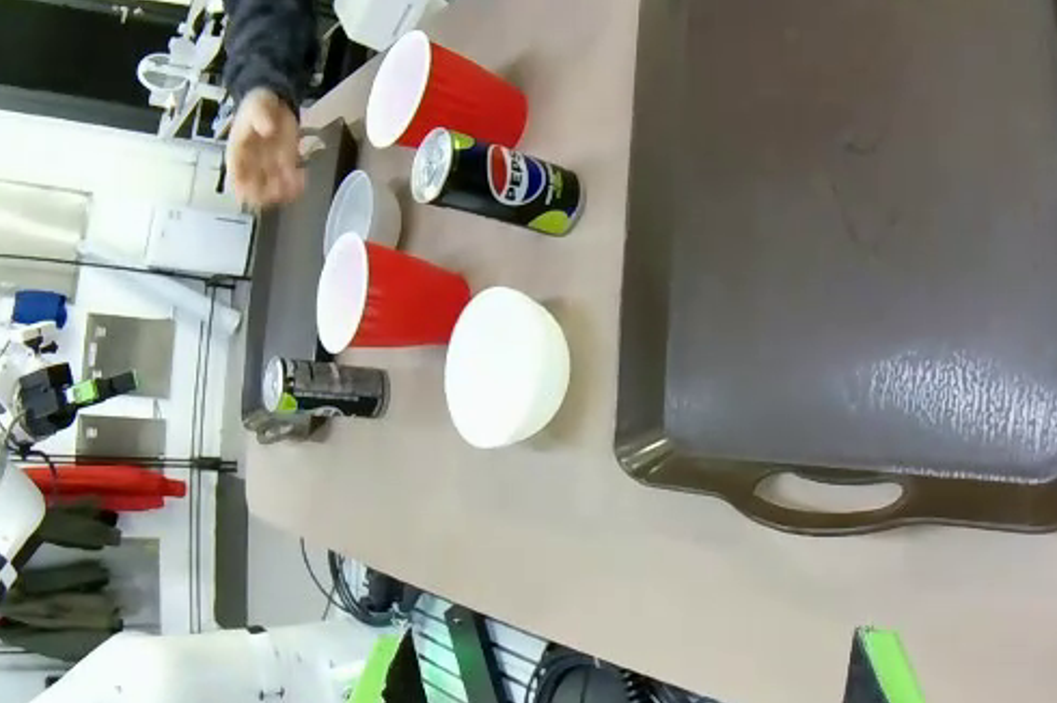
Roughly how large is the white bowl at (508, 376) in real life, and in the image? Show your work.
Real size ~ 10.7 cm
Edge pixels: (506, 290), (506, 445)
Apparent size = 445 - 290 = 155 px
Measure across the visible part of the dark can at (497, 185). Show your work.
Real size ~ 4.7 cm
Edge pixels: (488, 216), (508, 150)
Apparent size = sqrt((508 - 488)**2 + (216 - 150)**2) = 69 px
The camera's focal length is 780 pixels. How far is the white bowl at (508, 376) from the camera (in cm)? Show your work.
Depth = focal length * real size / apparent size = 780 * 10.7 / 155 = 53.8 cm
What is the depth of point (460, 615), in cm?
86.8
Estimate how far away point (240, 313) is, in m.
3.543
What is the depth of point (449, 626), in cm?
87.3
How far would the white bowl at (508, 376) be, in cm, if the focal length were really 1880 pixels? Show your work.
Depth = focal length * real size / apparent size = 1880 * 10.7 / 155 = 129.8 cm
